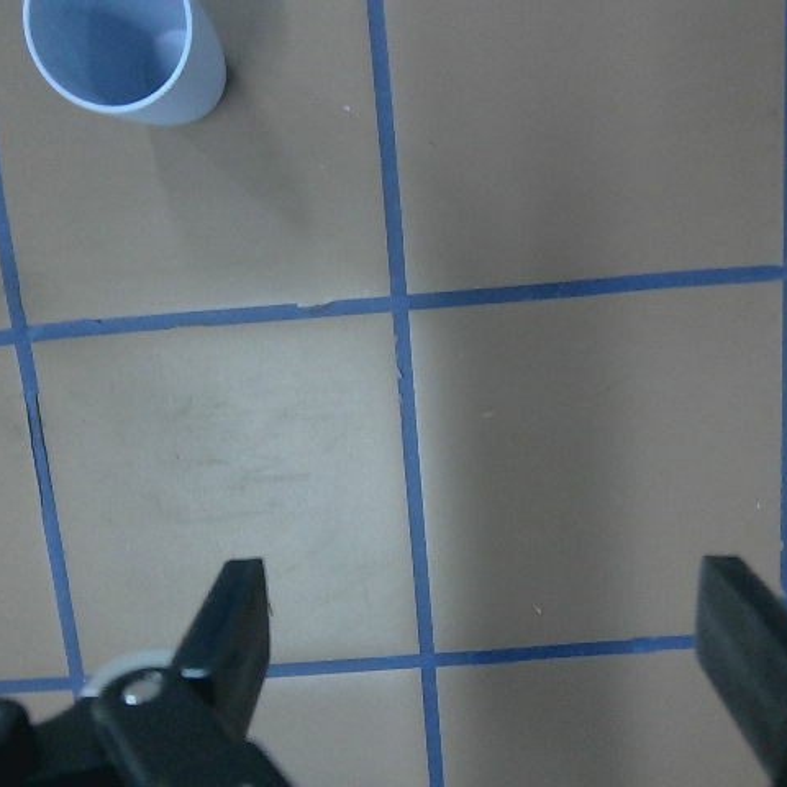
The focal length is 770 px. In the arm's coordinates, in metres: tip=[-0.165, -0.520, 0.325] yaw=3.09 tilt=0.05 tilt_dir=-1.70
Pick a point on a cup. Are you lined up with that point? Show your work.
Cup: pixel (141, 61)
Spot straight below the gripper: (455, 373)
Error right in the image ≈ -0.182 m
Error up in the image ≈ 0.188 m
Image right, in the arm's axes = (cos(yaw), sin(yaw)) = (cos(3.09), sin(3.09)) = (-0.999, 0.052)
Image up, in the arm's axes = (-sin(yaw), cos(yaw)) = (-0.052, -0.999)
Move = error right × image right + error up × image up = -0.182 × (-0.999, 0.052) + 0.188 × (-0.052, -0.999) = (0.172, -0.197) m
Goal = tip + move = (-0.165, -0.520) + (0.172, -0.197) = (0.007, -0.717) m
Distance to move = √(0.172² + (-0.197)²) = 0.262 m
Lined up (within 0.02 m)? 0.262 ≥ 0.02, so no
